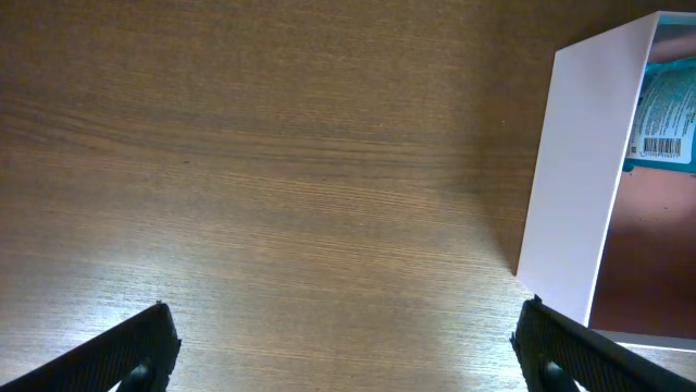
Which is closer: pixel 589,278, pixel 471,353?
pixel 589,278
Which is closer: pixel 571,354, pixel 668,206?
pixel 571,354
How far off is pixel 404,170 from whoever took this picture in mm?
295 millimetres
